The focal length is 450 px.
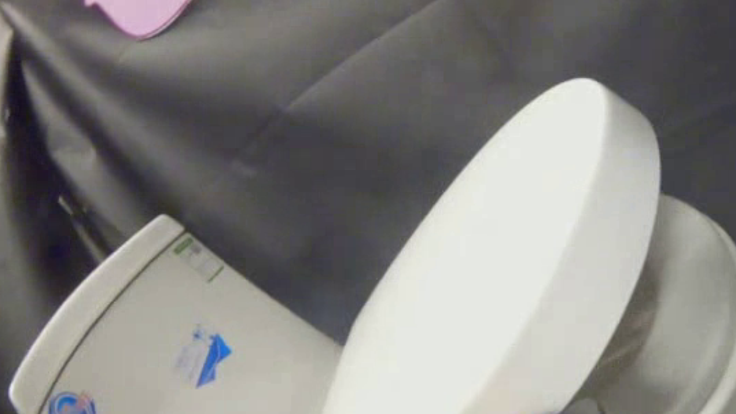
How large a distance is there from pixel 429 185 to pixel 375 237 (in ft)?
0.45

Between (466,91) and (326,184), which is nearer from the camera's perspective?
(466,91)

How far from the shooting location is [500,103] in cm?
57.8

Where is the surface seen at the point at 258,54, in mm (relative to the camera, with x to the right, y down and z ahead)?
(-186, -256, 633)

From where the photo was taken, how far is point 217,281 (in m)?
0.56

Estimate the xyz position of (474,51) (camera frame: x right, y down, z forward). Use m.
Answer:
(0.121, -0.237, 0.557)

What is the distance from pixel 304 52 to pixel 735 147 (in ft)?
2.15

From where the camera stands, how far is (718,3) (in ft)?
1.39

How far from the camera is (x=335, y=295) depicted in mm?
816

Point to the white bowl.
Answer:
[705,355]

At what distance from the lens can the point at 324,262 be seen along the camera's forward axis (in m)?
0.78

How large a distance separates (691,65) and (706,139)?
0.13 metres

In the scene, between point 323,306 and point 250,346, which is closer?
point 250,346

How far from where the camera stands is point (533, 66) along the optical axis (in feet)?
1.78

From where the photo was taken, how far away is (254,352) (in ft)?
1.68

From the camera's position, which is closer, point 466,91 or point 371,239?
point 466,91

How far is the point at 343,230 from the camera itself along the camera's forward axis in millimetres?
741

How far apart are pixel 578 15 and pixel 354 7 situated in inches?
11.69
